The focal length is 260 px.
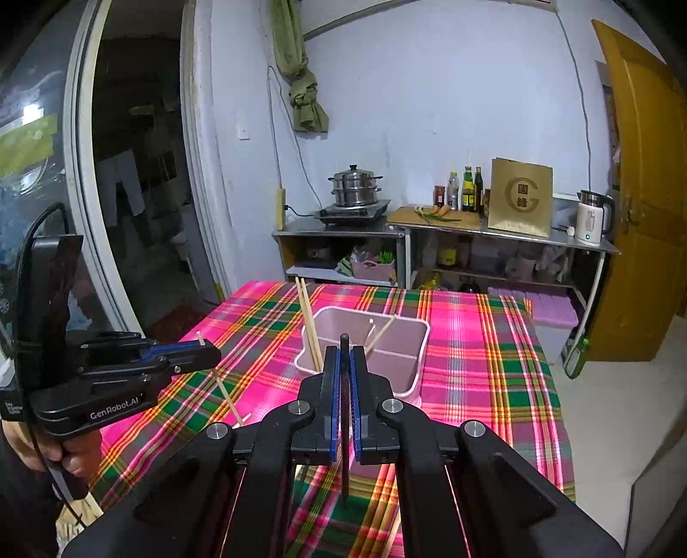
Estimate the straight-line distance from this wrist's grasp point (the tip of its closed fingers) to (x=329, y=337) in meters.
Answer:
0.233

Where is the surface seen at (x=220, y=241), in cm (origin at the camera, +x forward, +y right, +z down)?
(121.1, -60.2, -23.5)

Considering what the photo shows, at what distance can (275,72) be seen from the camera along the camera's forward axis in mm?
1147

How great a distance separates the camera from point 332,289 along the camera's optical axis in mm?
703

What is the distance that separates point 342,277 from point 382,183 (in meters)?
0.648

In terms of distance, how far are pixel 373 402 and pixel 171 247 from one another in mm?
3339

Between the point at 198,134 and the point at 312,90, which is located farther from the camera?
the point at 312,90

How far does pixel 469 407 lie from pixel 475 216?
113.4 cm

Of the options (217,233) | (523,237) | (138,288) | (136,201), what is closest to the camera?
(523,237)

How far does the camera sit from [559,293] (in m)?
1.150

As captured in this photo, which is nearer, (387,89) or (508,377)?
(508,377)

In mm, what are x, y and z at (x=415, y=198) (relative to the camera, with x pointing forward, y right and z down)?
(1490, 445, -540)

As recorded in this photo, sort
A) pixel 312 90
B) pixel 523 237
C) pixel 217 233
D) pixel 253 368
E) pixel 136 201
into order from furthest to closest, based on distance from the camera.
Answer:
pixel 136 201
pixel 312 90
pixel 217 233
pixel 523 237
pixel 253 368

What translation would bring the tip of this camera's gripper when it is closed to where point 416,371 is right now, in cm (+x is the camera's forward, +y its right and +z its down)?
(13.6, 7.9, 5.3)

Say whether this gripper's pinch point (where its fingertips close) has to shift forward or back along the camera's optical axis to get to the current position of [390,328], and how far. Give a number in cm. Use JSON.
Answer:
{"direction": "forward", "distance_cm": 20.2}

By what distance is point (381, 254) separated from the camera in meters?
1.297

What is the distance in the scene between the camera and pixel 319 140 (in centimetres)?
156.5

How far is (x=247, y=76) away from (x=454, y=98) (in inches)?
44.94

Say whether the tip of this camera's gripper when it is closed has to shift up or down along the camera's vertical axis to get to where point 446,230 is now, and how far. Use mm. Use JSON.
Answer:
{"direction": "up", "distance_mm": 284}

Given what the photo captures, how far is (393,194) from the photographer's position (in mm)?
1541

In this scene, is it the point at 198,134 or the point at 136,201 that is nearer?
the point at 198,134

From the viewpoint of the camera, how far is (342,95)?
1356 mm

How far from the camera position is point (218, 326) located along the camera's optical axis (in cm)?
59.5

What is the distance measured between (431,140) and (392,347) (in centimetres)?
140.3

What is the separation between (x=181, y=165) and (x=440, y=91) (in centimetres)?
258.1

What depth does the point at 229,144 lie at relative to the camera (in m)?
1.067

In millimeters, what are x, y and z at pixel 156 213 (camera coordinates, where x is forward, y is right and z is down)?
(2414, -2140, -860)
